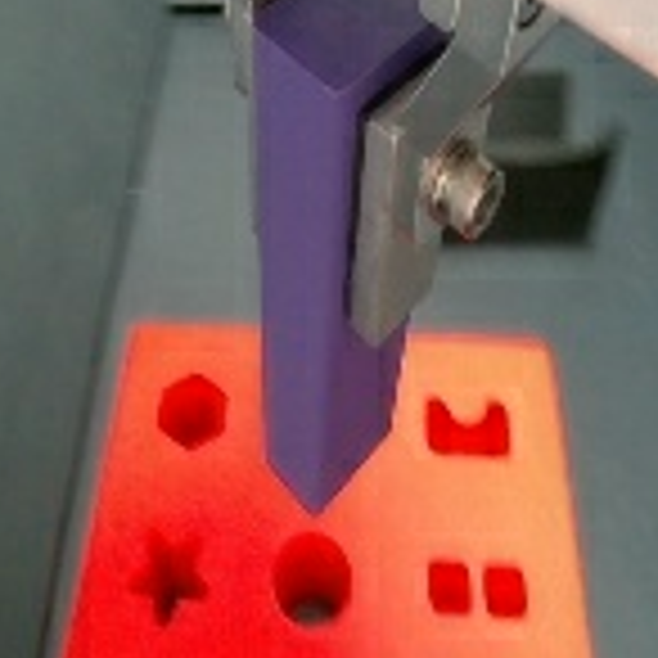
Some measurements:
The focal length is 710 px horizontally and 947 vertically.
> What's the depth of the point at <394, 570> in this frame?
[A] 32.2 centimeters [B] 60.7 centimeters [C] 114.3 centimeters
[A]
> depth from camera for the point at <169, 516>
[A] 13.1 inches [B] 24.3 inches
[A]
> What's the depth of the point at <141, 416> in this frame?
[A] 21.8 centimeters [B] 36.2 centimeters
[B]
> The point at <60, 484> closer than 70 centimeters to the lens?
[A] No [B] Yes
[B]
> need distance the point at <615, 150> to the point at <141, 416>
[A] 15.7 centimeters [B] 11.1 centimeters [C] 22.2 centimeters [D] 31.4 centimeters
[D]
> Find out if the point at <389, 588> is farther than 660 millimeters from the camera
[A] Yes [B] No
[B]
